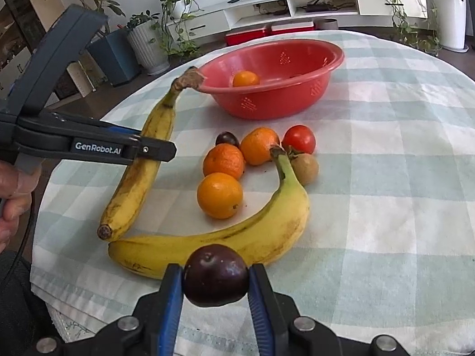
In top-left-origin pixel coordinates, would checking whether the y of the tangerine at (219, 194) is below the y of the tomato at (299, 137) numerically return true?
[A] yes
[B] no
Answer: B
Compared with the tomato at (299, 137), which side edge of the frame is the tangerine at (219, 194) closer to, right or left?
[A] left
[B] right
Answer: A
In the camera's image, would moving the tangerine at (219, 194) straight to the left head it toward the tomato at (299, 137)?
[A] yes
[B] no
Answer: B
